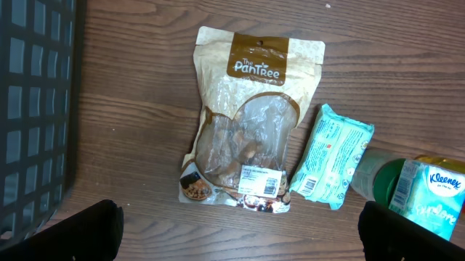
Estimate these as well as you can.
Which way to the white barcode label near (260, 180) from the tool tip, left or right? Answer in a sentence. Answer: Relative to my fingers, the white barcode label near (260, 180) is on my right.
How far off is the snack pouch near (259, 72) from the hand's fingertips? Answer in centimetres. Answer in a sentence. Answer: The distance separating the snack pouch near (259, 72) from the fingertips is 21.1 centimetres.
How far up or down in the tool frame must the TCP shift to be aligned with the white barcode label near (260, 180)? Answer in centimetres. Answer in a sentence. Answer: For the arm to point straight at the white barcode label near (260, 180), its up/down shift in the tool frame is 10.7 centimetres down.
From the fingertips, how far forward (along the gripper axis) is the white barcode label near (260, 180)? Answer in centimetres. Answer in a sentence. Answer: In the pointing direction, the distance still to close between the jaws and the white barcode label near (260, 180) is 16.0 centimetres.
